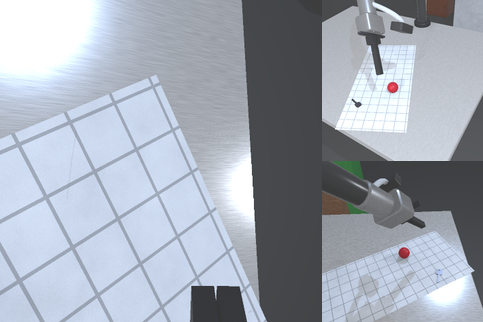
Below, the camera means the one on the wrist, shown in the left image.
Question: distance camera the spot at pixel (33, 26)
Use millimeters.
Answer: 247 mm.

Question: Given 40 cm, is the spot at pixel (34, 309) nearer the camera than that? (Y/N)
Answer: Y.

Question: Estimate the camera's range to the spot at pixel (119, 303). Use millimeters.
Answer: 255 mm.

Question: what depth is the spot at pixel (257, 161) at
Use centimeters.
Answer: 140.2 cm.

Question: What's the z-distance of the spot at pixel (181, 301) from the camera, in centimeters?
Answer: 28.0 cm.

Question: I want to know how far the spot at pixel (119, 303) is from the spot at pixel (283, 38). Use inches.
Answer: 58.9 in.

